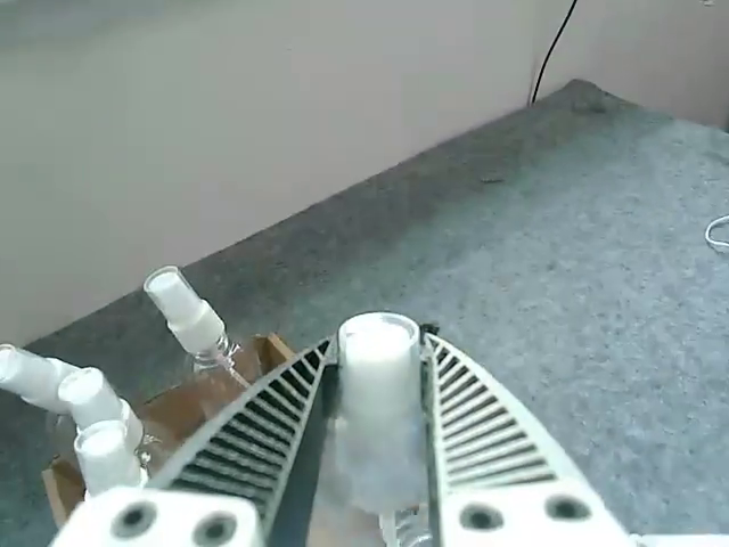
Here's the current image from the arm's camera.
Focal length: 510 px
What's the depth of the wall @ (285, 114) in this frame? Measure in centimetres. 45.3 centimeters
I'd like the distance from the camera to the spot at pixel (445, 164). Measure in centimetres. 55.5 centimeters
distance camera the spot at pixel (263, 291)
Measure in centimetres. 43.9 centimeters
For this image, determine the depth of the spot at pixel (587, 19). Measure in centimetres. 60.8 centimeters
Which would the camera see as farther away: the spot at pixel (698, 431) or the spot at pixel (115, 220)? The spot at pixel (115, 220)
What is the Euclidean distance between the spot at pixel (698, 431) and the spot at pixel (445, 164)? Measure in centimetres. 34.3 centimeters
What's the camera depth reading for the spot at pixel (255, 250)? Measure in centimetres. 48.1 centimeters
